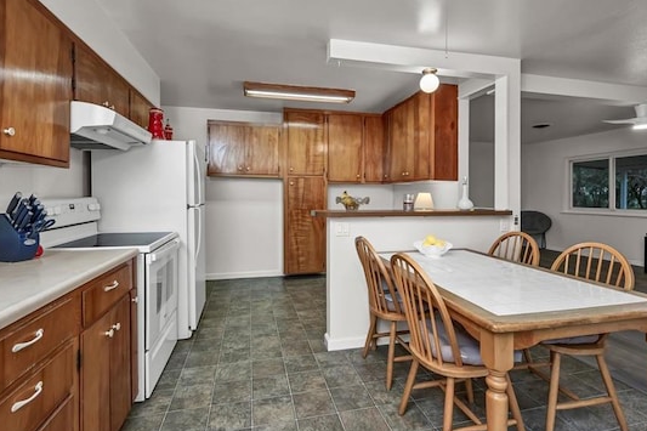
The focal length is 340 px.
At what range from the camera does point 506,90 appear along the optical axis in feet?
9.89

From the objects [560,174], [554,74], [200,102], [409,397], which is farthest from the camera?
[560,174]

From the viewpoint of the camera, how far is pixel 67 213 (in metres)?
2.24

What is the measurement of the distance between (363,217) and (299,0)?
1583 mm

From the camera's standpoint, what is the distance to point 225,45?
9.08 feet

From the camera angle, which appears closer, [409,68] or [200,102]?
[409,68]

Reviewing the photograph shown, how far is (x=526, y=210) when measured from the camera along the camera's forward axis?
24.7 feet

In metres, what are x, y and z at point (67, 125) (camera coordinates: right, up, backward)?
(-1.36, 0.48, -1.79)

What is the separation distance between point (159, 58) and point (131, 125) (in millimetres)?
1306

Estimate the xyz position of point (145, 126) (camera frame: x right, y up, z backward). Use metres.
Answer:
(-1.70, 0.85, -3.20)

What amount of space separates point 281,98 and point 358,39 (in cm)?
142

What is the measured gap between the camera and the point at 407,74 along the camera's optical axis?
3.34m

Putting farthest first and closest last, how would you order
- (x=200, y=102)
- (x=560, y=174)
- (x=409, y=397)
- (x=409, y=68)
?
(x=560, y=174) → (x=200, y=102) → (x=409, y=68) → (x=409, y=397)

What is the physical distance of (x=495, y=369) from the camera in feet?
4.13

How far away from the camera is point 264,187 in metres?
4.91

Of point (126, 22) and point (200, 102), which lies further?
point (200, 102)

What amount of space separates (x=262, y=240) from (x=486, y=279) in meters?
3.59

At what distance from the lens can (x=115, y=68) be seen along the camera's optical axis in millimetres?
2486

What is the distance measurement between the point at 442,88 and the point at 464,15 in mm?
1272

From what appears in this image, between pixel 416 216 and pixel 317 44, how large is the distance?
1.64m

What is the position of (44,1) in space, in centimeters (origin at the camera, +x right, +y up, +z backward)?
(-139, 106, -165)

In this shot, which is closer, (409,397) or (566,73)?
(409,397)

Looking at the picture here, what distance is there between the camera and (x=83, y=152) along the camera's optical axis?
2.68 meters
